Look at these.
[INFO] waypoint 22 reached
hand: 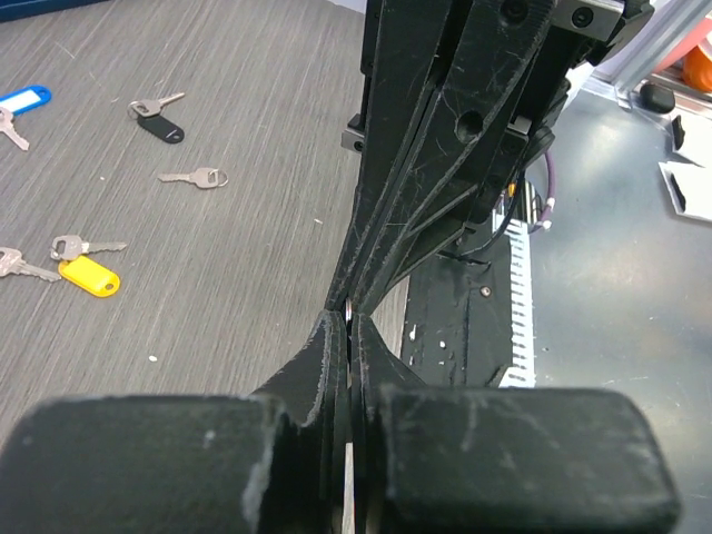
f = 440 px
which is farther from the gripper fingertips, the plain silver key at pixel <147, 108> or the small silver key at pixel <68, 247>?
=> the plain silver key
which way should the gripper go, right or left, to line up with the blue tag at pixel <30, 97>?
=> left
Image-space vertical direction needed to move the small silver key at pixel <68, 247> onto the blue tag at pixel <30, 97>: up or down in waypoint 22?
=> up
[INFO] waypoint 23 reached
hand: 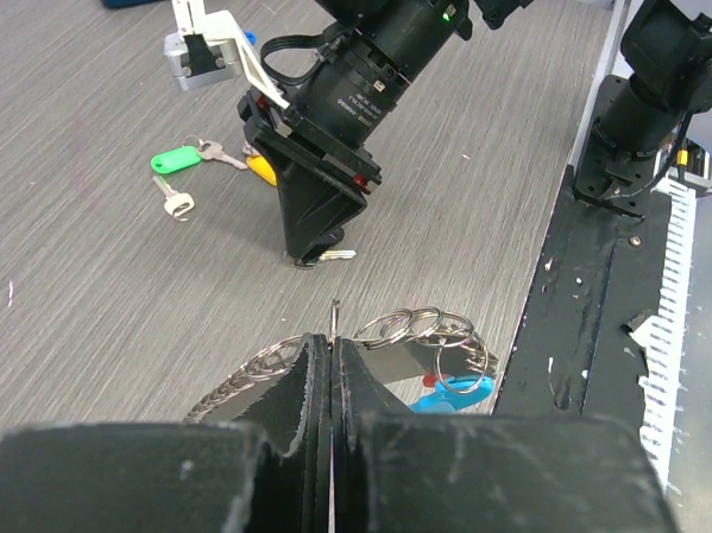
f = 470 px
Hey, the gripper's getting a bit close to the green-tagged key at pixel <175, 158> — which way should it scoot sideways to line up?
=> left
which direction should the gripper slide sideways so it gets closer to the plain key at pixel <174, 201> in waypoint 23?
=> left
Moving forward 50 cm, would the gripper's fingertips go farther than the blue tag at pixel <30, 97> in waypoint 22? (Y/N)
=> Y
